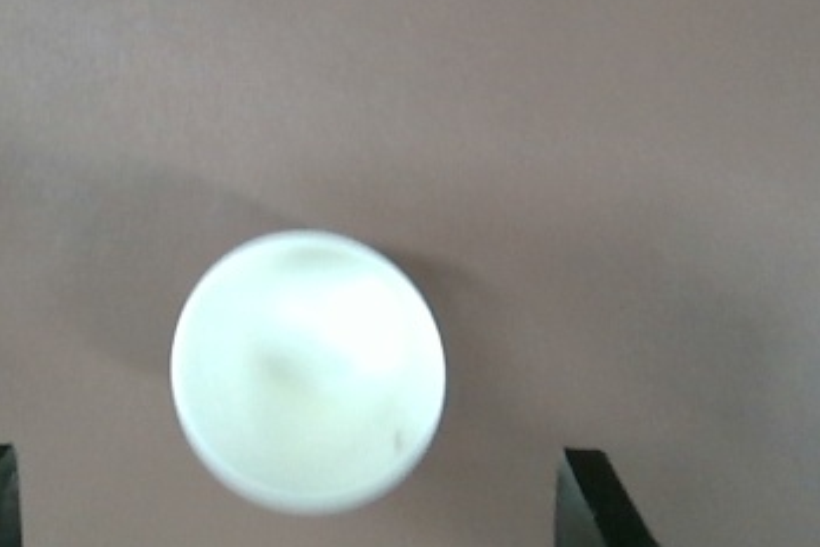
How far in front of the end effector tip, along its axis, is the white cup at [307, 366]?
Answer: 11.0 cm
